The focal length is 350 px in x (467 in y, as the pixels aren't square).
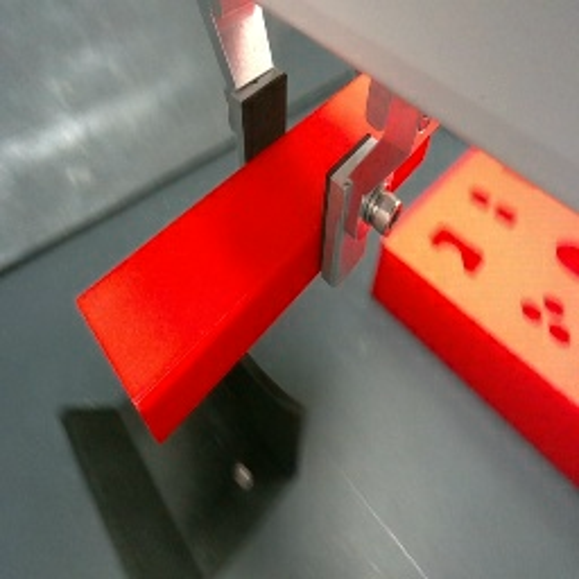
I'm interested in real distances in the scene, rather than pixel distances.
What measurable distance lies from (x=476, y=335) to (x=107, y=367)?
0.952 ft

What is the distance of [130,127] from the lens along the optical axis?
39.3cm

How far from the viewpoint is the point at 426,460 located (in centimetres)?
25.5

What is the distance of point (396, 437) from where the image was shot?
263mm

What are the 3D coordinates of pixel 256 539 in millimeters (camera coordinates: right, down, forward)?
(-17, 121, 226)

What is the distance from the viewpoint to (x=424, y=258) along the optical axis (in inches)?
11.40

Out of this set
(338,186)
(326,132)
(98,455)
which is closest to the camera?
(338,186)

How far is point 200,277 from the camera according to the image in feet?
0.413

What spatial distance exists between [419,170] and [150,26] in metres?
0.353

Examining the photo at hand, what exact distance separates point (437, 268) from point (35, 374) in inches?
13.06

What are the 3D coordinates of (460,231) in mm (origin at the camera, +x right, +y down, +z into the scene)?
(156, -38, 308)

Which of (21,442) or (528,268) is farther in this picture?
(528,268)

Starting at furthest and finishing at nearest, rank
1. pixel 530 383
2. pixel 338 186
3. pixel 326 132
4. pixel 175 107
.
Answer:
pixel 175 107
pixel 530 383
pixel 326 132
pixel 338 186

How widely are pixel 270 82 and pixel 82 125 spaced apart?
1.005 ft

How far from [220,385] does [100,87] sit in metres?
0.290

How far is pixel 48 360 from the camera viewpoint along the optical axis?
28.9 cm

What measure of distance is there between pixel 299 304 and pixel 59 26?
335 millimetres

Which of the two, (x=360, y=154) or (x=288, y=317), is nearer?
(x=360, y=154)

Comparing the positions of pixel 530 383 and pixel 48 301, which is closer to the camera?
pixel 530 383

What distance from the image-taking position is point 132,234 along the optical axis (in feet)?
1.213

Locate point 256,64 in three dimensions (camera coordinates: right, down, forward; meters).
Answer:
(-0.011, -0.073, 0.152)

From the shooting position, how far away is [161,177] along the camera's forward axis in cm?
40.7

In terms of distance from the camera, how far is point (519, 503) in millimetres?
241
